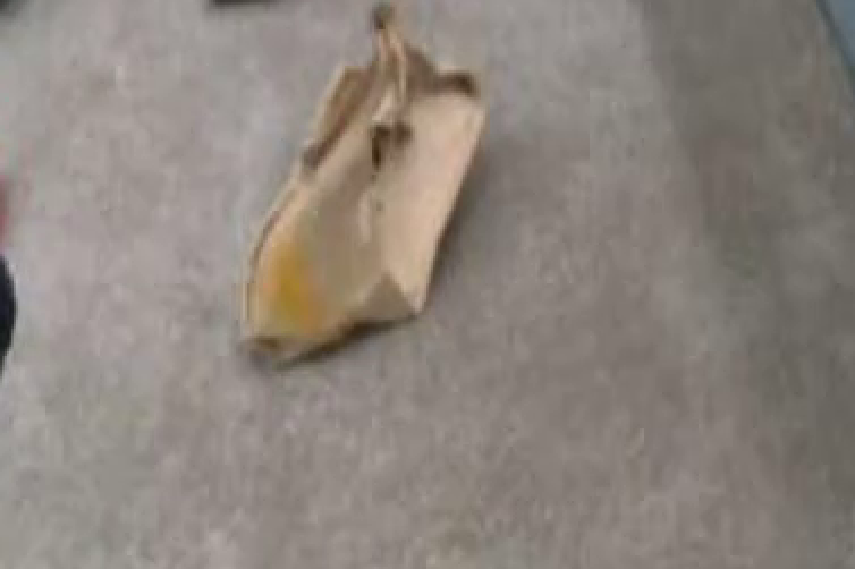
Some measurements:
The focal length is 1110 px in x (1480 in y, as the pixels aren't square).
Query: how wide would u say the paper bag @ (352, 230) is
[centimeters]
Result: roughly 8.9 cm
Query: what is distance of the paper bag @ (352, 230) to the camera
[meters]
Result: roughly 0.587 m
